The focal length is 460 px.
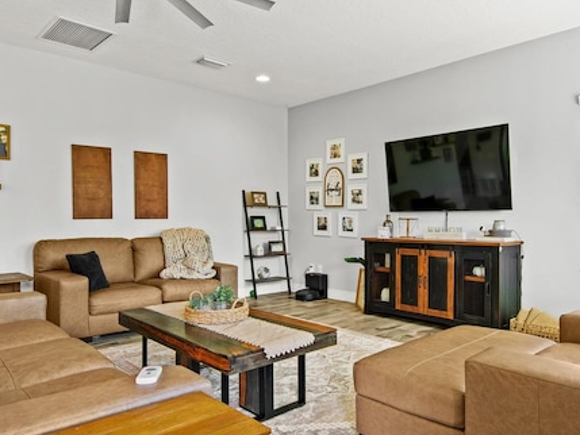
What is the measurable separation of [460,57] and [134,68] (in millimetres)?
3585

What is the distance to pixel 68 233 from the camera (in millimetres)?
4994

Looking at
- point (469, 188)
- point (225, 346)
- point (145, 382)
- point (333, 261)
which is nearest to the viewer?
point (145, 382)

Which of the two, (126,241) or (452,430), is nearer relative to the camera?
(452,430)

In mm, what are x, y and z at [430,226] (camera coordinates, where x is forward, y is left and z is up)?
(5142, -1620, -103)

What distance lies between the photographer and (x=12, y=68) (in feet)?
15.3

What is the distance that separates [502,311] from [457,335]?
75.3 inches

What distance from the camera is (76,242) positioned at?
15.8ft

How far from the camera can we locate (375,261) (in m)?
5.19

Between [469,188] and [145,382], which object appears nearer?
[145,382]

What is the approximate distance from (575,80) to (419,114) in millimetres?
1645

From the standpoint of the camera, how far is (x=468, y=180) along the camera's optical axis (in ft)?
15.4

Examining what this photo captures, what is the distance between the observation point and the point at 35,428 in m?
1.30

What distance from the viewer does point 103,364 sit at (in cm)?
222

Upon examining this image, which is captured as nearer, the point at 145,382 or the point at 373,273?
the point at 145,382

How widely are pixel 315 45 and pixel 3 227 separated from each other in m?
3.52

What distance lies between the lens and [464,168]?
186 inches

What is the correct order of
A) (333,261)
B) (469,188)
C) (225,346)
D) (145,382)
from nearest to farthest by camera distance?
(145,382)
(225,346)
(469,188)
(333,261)

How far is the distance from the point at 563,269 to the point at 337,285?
2909mm

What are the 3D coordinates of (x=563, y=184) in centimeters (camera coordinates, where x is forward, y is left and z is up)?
(407, -252, 31)

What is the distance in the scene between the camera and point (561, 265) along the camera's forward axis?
4.08 meters

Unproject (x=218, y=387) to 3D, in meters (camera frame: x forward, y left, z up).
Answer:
(3.02, 0.47, -1.12)

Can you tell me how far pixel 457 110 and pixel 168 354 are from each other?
12.5 ft
